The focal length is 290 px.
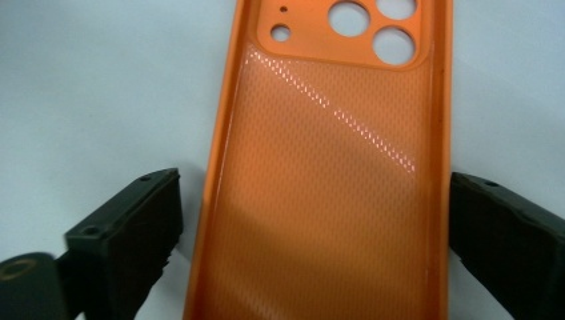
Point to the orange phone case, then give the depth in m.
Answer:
(327, 180), 0.096 m

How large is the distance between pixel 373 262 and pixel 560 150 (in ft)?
0.260

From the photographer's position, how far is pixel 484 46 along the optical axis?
0.359 feet

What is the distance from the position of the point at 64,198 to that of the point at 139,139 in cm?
3.2

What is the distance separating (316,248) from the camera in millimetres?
83

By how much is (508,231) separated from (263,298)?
0.062 metres

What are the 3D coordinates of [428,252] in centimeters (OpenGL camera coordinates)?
(4.3, -2.7, -8.5)

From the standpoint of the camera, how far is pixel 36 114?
0.107m

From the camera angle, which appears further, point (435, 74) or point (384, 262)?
point (435, 74)

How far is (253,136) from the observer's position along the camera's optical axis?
0.329 ft

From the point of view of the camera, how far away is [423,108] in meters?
0.102

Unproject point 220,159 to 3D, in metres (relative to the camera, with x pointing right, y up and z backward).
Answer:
(-0.021, 0.000, -0.097)

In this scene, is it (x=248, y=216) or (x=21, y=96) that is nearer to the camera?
(x=248, y=216)

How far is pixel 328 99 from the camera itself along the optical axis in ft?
0.341

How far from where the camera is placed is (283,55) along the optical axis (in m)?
0.108

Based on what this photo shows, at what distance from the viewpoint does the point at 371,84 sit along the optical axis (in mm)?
105

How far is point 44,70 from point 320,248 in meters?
0.123

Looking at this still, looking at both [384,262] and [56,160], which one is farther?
[56,160]
